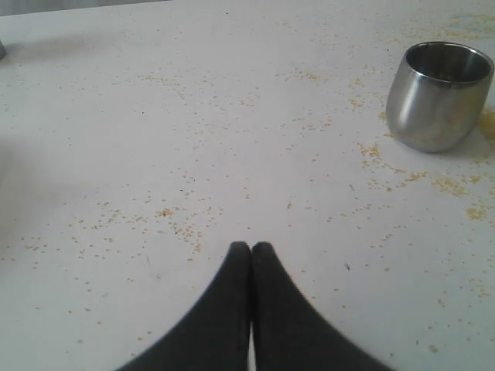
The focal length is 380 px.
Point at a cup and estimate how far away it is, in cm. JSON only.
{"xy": [441, 85], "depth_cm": 29.1}
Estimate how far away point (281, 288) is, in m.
0.087
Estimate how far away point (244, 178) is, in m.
0.330
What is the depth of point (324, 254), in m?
0.269
